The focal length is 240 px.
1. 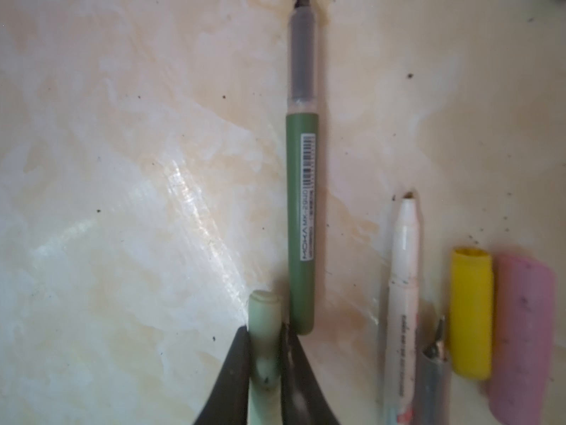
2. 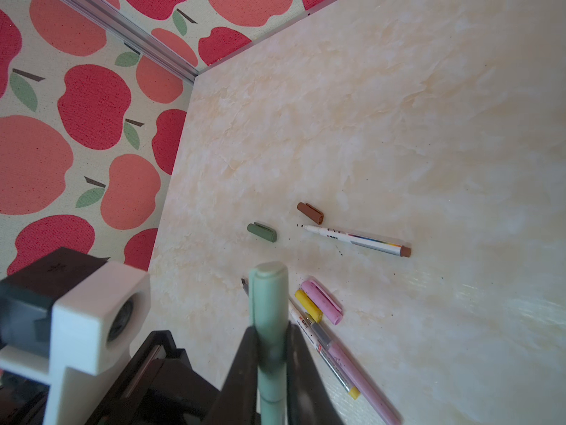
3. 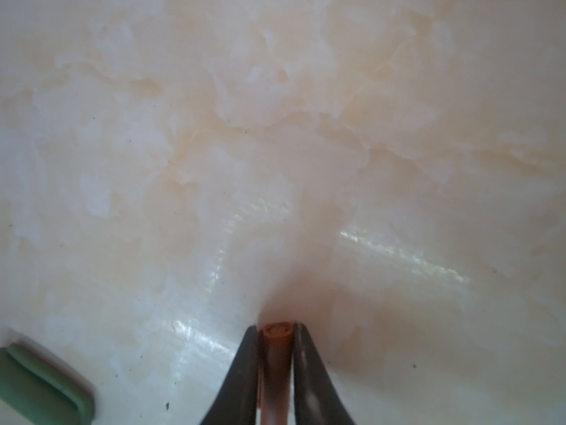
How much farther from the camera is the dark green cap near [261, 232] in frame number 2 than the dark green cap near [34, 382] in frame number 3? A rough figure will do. 253 mm.
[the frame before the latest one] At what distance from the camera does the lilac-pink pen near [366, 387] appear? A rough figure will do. 242 mm.
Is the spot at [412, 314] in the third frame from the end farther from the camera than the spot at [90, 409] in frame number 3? Nope.
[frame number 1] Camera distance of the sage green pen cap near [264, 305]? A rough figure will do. 88 mm.
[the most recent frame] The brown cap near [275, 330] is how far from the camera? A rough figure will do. 93 mm.
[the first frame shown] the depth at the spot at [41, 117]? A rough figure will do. 97 mm.
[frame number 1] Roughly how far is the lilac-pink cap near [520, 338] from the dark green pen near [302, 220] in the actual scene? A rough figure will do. 81 mm.
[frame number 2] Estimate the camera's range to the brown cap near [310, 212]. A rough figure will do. 317 mm.
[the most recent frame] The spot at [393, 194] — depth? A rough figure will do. 91 mm.
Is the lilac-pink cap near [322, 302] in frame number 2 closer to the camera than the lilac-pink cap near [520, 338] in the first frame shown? Nope.
